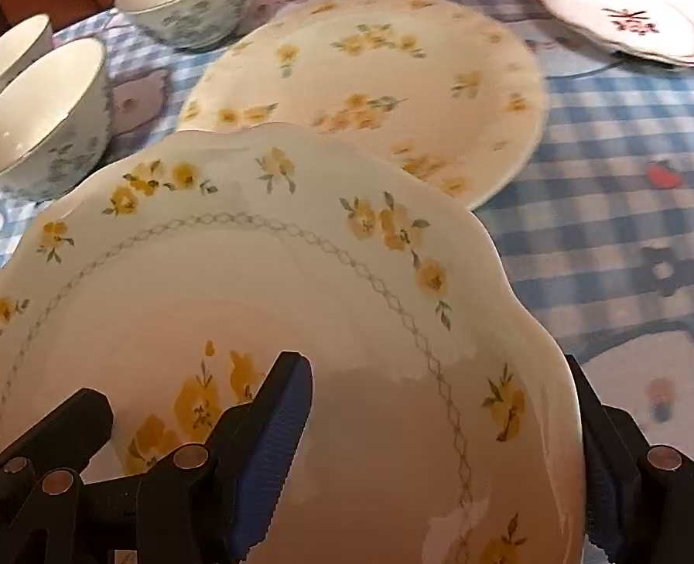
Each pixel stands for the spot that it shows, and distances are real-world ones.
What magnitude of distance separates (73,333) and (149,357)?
0.037m

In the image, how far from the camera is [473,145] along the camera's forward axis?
0.696 feet

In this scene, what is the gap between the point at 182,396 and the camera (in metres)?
0.144

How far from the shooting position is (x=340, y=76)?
285 millimetres

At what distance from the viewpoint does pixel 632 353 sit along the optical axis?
0.183 m

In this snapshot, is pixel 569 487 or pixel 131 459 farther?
pixel 131 459

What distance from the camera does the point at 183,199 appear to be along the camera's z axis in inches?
6.21

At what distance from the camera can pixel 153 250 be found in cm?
16.1

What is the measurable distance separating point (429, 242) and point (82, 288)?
130 mm

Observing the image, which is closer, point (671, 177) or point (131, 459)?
point (131, 459)

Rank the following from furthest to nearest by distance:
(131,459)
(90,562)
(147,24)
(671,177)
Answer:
(147,24), (671,177), (131,459), (90,562)

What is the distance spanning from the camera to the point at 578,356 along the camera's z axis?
0.617ft

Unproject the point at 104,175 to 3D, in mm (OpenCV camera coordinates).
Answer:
(-92, -37, 158)

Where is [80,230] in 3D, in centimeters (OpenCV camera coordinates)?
(-10.1, -1.7, 15.9)

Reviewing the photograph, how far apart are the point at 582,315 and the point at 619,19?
25.2cm

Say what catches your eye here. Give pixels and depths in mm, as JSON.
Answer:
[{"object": "flat plate", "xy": [382, 84], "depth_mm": 277}]

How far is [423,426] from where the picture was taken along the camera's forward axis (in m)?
0.114

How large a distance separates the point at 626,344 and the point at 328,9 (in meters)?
0.277
